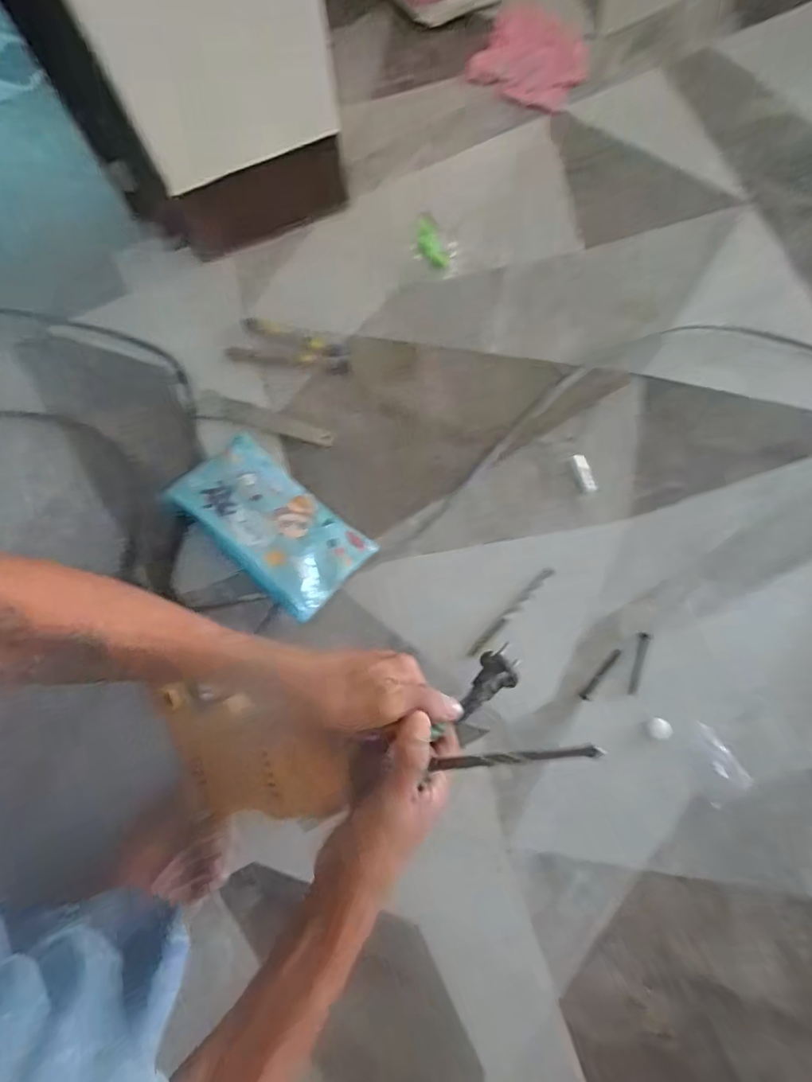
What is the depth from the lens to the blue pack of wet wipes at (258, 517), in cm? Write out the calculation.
Edge pixels: (204, 460), (341, 588)
True size across the line of sight ≈ 18.2 cm
Size in pixels = √((341 - 204)² + (588 - 460)²) = 187 px
Focal length ≈ 520 px
Depth = focal length · true size / size in pixels = 520 · 18.2 / 187 = 50.6 cm
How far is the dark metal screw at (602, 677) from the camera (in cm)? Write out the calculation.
Edge pixels: (619, 649), (582, 701)
True size across the line of sight ≈ 6.0 cm
Size in pixels = √((619 - 582)² + (701 - 649)²) = 64 px
Depth = focal length · true size / size in pixels = 520 · 6.0 / 64 = 48.8 cm
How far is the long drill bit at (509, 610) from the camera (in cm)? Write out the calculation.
Edge pixels: (550, 567), (470, 657)
True size across the line of sight ≈ 11.6 cm
Size in pixels = √((550 - 470)² + (657 - 567)²) = 120 px
Depth = focal length · true size / size in pixels = 520 · 11.6 / 120 = 50.3 cm
